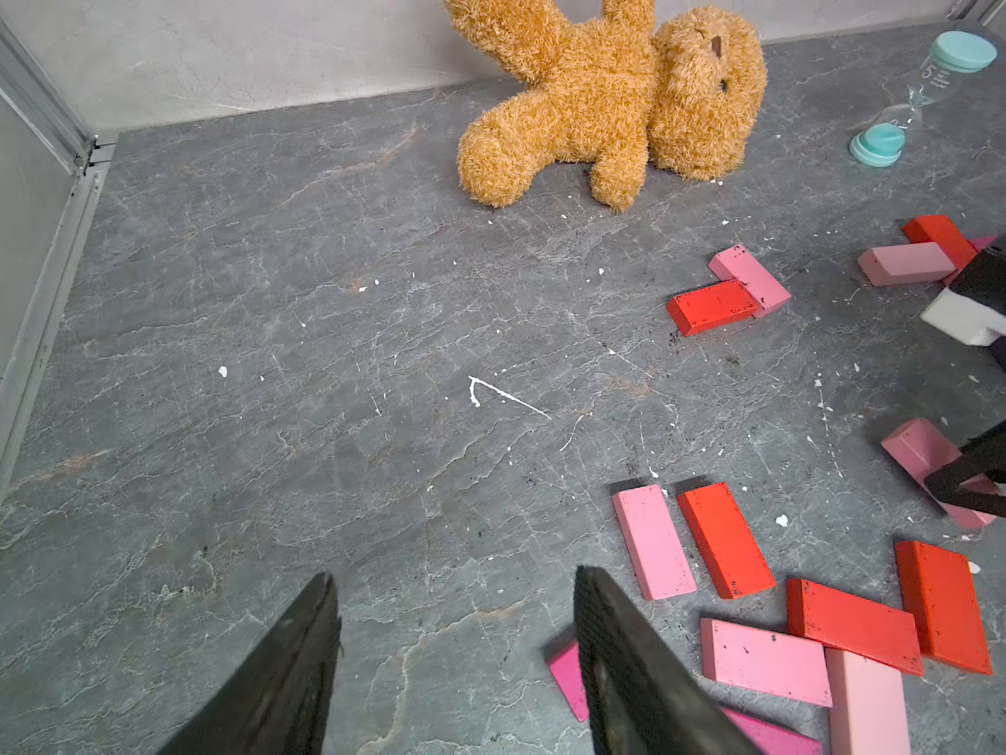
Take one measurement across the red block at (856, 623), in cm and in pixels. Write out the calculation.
True size ≈ 2.9 cm
Endpoints: (847, 650), (865, 599)
Size in the image = sqrt((865 - 847)^2 + (650 - 599)^2) = 54 px
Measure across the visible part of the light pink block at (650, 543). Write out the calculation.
True size ≈ 3.1 cm
Endpoints: (629, 551), (676, 535)
Size in the image = sqrt((676 - 629)^2 + (551 - 535)^2) = 50 px
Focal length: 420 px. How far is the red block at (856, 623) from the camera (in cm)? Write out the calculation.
Depth = focal length * true size / size in the image = 420 * 2.9 / 54 = 22.6 cm
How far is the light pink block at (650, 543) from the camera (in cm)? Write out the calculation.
Depth = focal length * true size / size in the image = 420 * 3.1 / 50 = 26.0 cm
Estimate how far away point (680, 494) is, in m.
0.28
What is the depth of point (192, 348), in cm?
34.9
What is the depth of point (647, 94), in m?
0.38
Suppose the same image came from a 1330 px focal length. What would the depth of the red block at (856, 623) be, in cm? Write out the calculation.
Depth = focal length * true size / size in the image = 1330 * 2.9 / 54 = 71.4 cm
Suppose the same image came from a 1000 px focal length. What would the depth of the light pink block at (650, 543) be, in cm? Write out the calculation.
Depth = focal length * true size / size in the image = 1000 * 3.1 / 50 = 62.0 cm
